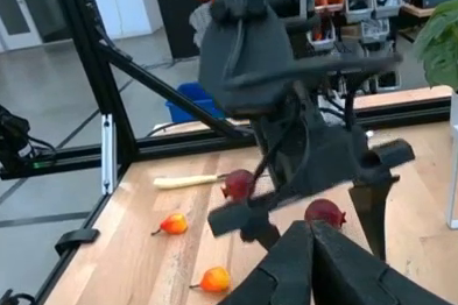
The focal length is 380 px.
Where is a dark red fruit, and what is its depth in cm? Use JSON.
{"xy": [323, 211], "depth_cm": 47.5}
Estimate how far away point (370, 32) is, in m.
2.169
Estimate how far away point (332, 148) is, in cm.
25.8
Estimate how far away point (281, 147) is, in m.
0.302
